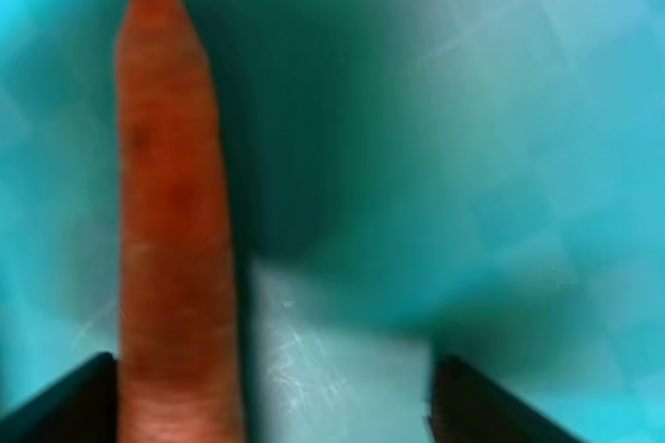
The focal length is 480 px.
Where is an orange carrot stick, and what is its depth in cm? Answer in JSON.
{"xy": [180, 426], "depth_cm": 7.7}
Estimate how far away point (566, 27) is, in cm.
7.6
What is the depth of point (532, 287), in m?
0.09
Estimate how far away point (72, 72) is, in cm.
8.7
